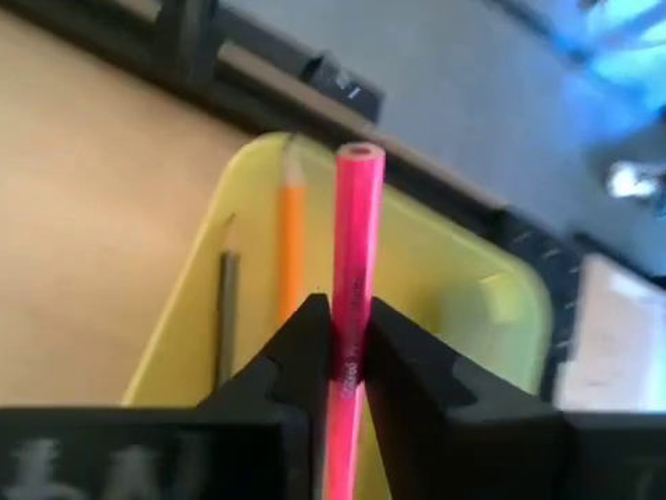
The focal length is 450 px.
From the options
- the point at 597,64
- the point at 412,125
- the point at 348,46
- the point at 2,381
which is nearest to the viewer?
the point at 2,381

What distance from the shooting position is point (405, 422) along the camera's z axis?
0.07 meters

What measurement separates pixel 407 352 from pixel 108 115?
0.16 metres

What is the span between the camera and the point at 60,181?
162 millimetres

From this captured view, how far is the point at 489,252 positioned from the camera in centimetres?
16.4

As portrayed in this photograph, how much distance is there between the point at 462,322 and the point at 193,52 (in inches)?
5.99

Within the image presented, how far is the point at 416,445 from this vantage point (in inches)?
2.73

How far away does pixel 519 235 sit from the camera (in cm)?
22.2

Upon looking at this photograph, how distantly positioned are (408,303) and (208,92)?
4.99 inches

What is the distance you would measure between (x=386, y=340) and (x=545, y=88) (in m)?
1.83

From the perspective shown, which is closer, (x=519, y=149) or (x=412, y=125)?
(x=412, y=125)

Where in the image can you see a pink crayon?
(348, 264)

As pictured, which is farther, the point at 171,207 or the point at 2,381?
the point at 171,207

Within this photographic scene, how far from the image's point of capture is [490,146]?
1473 mm

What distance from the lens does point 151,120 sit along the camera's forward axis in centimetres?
18.2

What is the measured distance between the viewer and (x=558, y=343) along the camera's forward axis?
9.05 inches

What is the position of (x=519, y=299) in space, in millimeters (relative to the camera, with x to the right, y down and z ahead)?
(70, 18, 175)

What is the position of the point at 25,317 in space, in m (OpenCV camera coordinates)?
(-0.109, 0.024, 0.150)
